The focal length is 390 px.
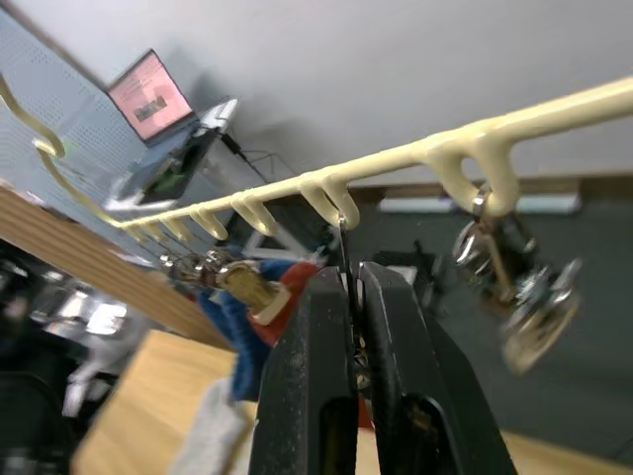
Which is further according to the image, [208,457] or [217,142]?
[217,142]

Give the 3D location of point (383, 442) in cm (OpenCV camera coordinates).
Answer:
(1.1, 3.5, 6.5)

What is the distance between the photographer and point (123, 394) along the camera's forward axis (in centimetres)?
56.6

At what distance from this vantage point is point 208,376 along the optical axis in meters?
0.48

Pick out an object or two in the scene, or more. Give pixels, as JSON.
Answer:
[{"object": "metal clip", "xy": [344, 247]}]

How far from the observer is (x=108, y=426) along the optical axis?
0.54 meters

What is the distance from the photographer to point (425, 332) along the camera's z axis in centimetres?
7.0

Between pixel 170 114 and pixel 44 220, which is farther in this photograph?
pixel 170 114

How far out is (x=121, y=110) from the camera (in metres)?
1.35

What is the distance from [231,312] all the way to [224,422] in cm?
27.3

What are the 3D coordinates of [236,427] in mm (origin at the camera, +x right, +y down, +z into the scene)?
(-82, 199, 396)

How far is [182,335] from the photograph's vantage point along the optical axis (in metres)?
0.56

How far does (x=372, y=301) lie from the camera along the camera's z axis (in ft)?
0.27

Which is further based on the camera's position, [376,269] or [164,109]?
[164,109]

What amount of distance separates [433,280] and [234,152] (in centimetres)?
66.1

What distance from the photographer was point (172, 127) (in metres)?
1.28

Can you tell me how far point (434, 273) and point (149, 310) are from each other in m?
0.79
